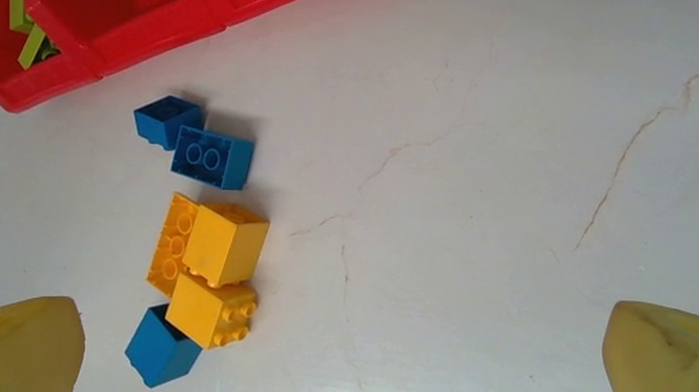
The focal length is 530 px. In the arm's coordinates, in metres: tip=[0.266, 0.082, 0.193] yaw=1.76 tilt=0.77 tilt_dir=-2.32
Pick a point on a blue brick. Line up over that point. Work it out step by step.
Blue brick: at (213, 159)
Spot straight below the gripper: (532, 252)
Gap right in the image ≈ -0.188 m
Gap up in the image ≈ 0.050 m
Image right, in the arm's axes = (cos(yaw), sin(yaw)) = (cos(1.76), sin(1.76)) = (-0.188, 0.982)
Image up, in the arm's axes = (-sin(yaw), cos(yaw)) = (-0.982, -0.188)
Move = gap right · image right + gap up · image up = -0.188 · (-0.188, 0.982) + 0.050 · (-0.982, -0.188) = (-0.014, -0.194) m
Goal = tip + move = (0.266, 0.082) + (-0.014, -0.194) = (0.252, -0.112) m
Distance to move = √((-0.014)² + (-0.194)²) = 0.195 m
Already lined up (within 0.02 m)? 0.195 ≥ 0.02, so no
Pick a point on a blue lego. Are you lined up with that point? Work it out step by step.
Blue lego: at (159, 352)
Spot straight below the gripper: (532, 252)
Gap right in the image ≈ -0.215 m
Gap up in the image ≈ -0.069 m
Image right, in the arm's axes = (cos(yaw), sin(yaw)) = (cos(1.76), sin(1.76)) = (-0.188, 0.982)
Image up, in the arm's axes = (-sin(yaw), cos(yaw)) = (-0.982, -0.188)
Move = gap right · image right + gap up · image up = -0.215 · (-0.188, 0.982) + (-0.069) · (-0.982, -0.188) = (0.108, -0.198) m
Goal = tip + move = (0.266, 0.082) + (0.108, -0.198) = (0.374, -0.116) m
Distance to move = √(0.108² + (-0.198)²) = 0.226 m
Lined up (within 0.02 m)? 0.226 ≥ 0.02, so no
